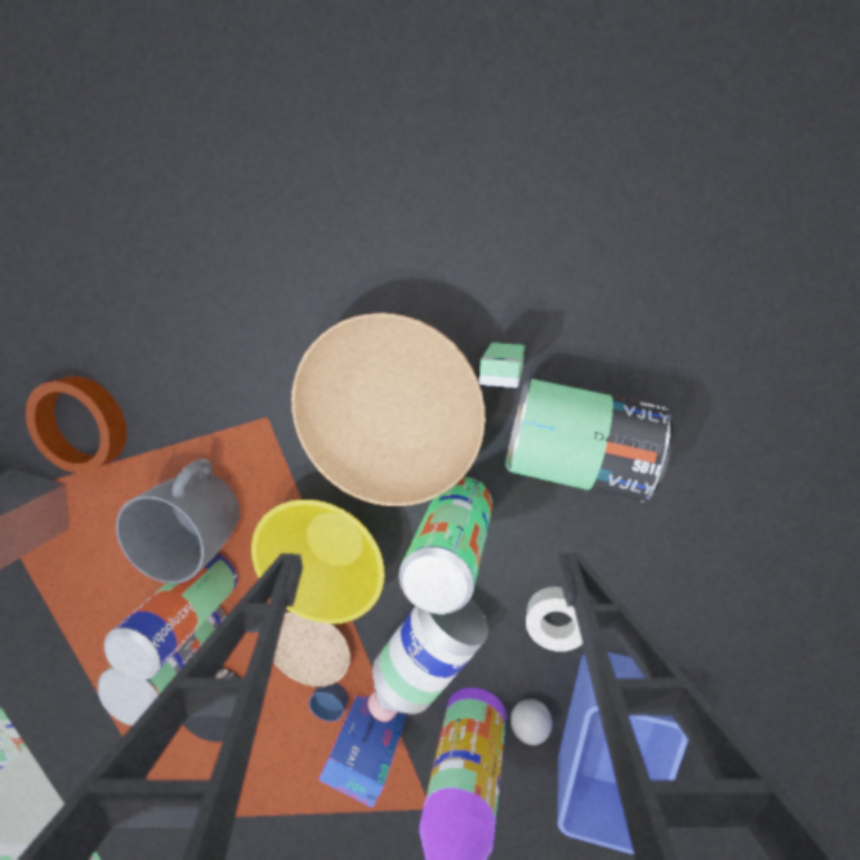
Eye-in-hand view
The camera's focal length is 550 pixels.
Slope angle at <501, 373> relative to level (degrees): 0
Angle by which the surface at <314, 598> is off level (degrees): 56
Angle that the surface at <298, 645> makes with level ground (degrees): 0
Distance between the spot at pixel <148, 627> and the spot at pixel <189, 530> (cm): 12.4
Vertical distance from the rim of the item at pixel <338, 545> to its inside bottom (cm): 4.5
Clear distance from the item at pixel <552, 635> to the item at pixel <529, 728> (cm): 7.0
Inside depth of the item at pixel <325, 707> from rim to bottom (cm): 1.4
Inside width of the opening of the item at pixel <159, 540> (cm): 8.6
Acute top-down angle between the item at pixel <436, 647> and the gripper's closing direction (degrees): 59
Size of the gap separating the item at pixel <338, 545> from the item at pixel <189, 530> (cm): 3.6
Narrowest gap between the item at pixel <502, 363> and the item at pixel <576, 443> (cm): 0.7
